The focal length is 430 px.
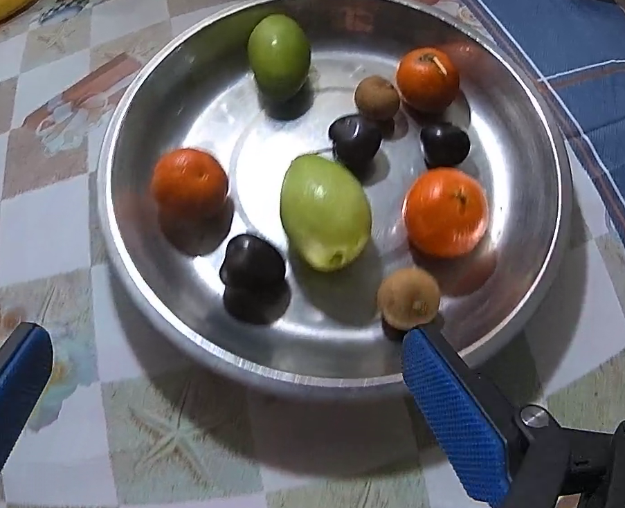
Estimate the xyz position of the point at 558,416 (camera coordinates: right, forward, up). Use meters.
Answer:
(0.121, 0.169, -0.079)

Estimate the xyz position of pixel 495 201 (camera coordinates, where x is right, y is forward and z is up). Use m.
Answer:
(0.098, 0.209, 0.025)

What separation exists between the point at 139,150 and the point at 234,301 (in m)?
0.093

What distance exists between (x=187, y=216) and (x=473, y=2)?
27.3cm

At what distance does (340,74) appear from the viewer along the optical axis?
243 mm

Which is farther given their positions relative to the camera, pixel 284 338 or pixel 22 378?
pixel 284 338

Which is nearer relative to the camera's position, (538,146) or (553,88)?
(538,146)

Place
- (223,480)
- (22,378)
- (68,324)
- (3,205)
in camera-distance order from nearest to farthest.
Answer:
(22,378) → (223,480) → (68,324) → (3,205)

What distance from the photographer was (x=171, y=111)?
22.0cm

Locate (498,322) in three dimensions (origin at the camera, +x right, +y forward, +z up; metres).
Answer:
(0.076, 0.158, -0.028)

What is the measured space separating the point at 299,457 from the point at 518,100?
20.7 centimetres

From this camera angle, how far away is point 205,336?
0.157 m

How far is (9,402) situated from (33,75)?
29.2 centimetres

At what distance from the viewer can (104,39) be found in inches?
10.45

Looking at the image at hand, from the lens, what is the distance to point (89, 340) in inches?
7.24

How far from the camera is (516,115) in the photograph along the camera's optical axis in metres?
0.207

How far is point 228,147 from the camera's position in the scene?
22.5cm

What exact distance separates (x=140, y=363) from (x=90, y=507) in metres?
0.077

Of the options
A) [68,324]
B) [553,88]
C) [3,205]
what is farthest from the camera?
[553,88]

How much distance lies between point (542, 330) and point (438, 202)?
8.6cm

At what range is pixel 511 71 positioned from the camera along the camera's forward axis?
204mm

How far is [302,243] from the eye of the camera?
0.175 meters

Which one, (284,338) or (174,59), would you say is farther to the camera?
(174,59)
